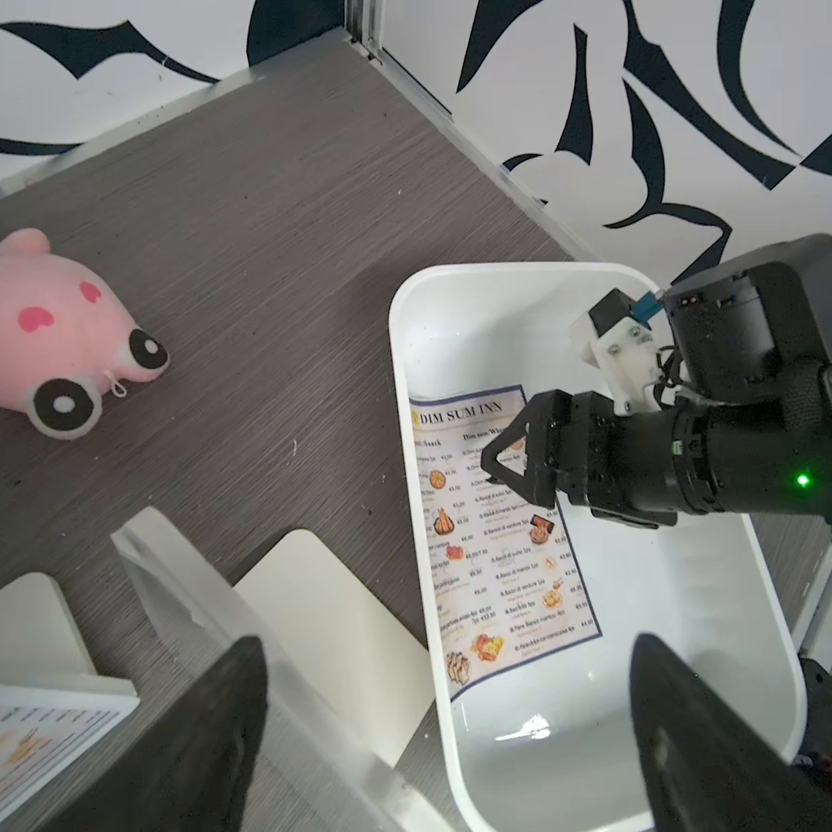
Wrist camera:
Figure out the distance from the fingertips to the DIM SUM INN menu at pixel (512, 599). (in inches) 11.0 inches.
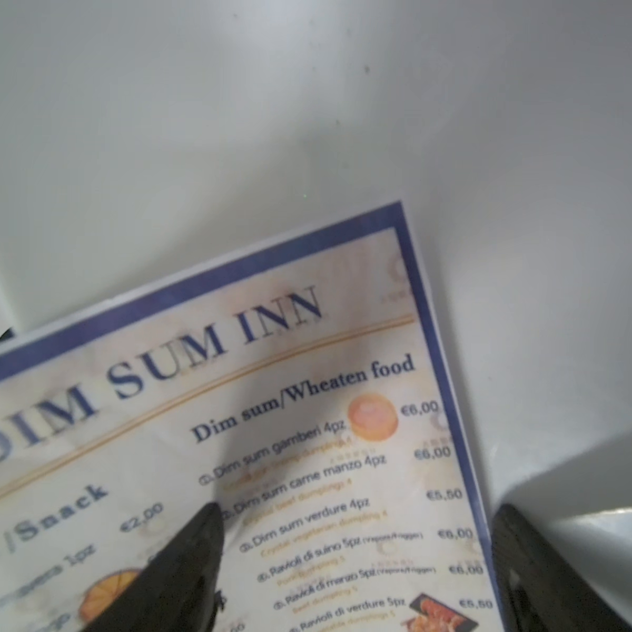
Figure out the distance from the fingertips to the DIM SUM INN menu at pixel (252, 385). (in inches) 1.8 inches.
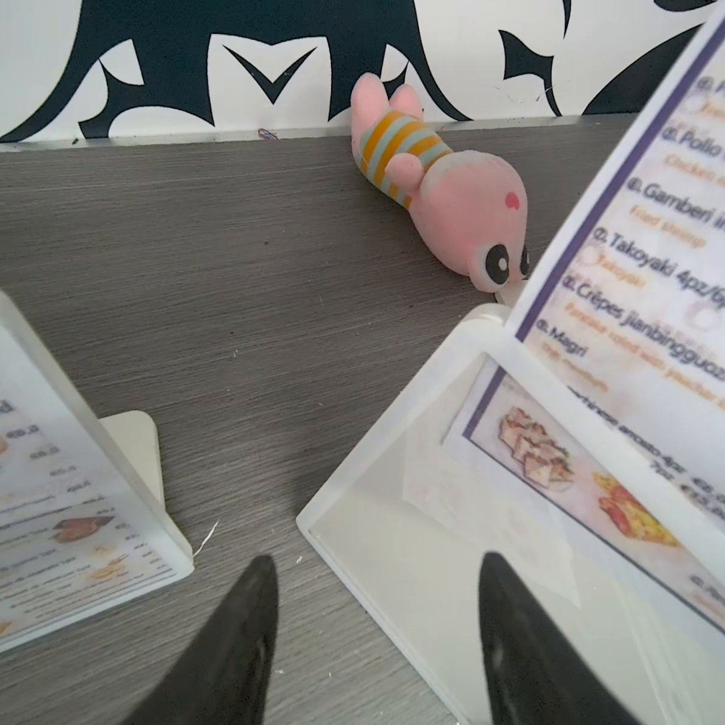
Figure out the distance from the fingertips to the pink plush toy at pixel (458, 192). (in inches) 11.6 inches.
